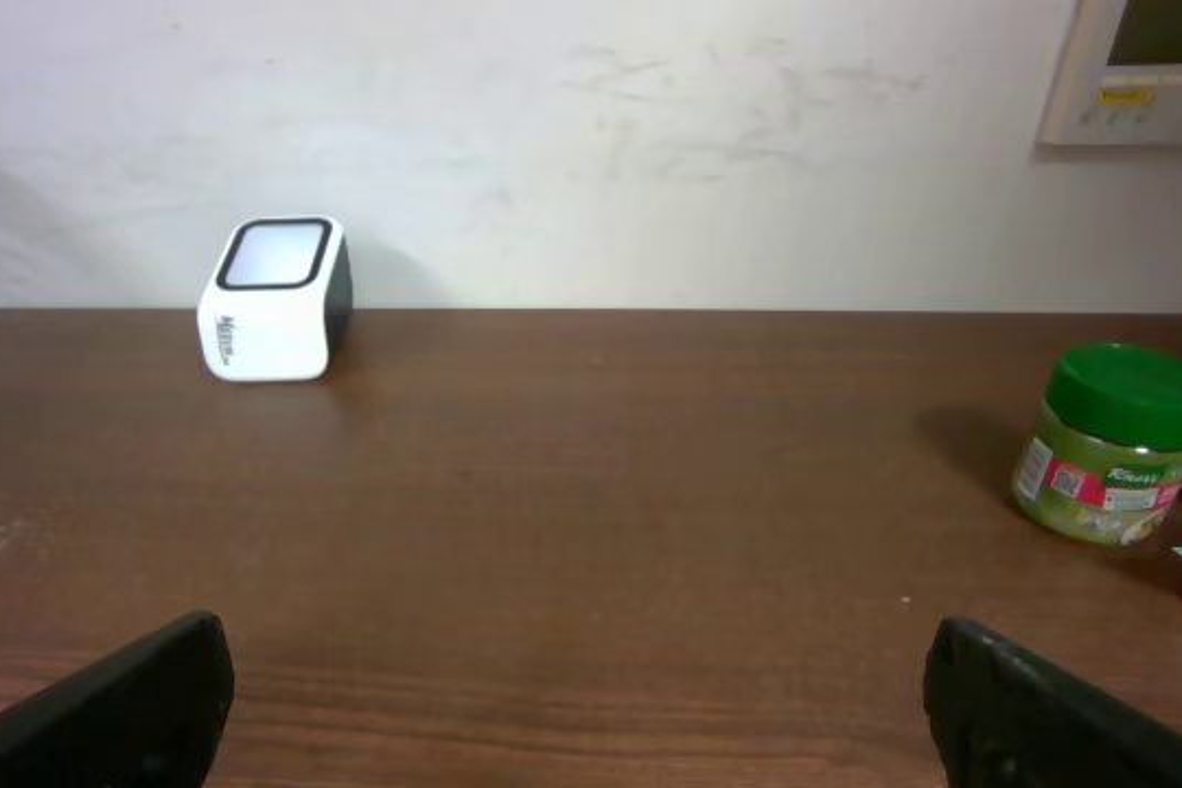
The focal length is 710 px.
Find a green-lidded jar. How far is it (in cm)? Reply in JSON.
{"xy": [1113, 445], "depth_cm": 32.8}
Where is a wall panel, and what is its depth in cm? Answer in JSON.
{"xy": [1172, 64], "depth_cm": 50.6}
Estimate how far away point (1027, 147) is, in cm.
54.7
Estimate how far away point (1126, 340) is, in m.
0.562
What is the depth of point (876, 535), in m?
0.367
